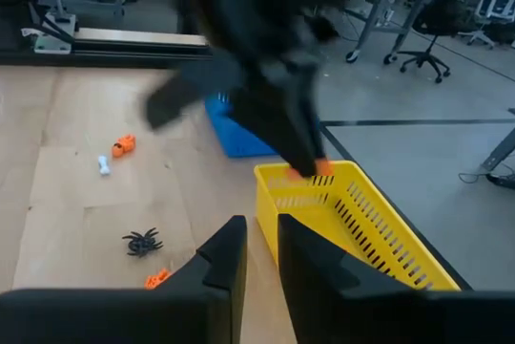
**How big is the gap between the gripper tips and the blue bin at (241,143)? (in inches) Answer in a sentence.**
From the fingertips, the distance to the blue bin at (241,143) comes to 10.6 inches.

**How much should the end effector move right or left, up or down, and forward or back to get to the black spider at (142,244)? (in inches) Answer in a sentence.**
The displacement from the fingertips to the black spider at (142,244) in the end-effector frame is 3.4 inches to the left, 3.9 inches down and 5.3 inches forward.

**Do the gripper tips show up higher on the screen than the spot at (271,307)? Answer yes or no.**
Yes.

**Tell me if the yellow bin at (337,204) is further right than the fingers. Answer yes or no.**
Yes.

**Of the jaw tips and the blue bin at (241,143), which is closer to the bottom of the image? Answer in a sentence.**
The jaw tips are closer to the bottom edge than the blue bin at (241,143).

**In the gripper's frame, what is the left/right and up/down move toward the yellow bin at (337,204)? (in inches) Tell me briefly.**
It's 4.1 inches to the right and 3.6 inches down.

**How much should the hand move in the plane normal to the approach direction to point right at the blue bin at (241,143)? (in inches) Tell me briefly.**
It's 0.1 inches to the right and 1.7 inches down.

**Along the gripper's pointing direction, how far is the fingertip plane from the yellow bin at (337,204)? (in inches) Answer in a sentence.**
The yellow bin at (337,204) lies ahead of the gripper tips, along the gripper axis, by 8.0 inches.

